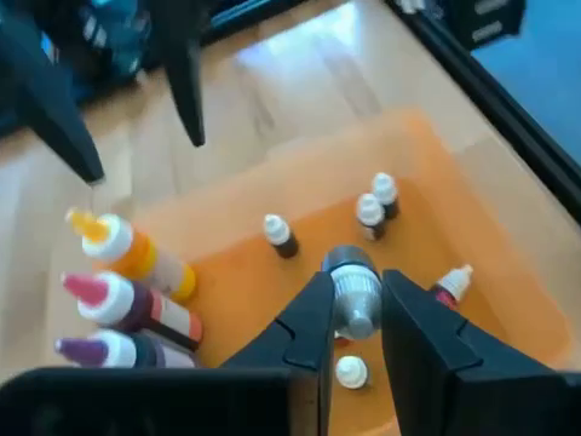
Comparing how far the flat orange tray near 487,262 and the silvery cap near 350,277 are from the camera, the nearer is the silvery cap.
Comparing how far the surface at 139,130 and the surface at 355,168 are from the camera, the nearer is the surface at 355,168.
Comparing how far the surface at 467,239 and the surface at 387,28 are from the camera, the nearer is the surface at 467,239.
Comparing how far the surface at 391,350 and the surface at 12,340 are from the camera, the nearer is the surface at 391,350.
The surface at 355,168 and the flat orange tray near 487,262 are 13cm apart.
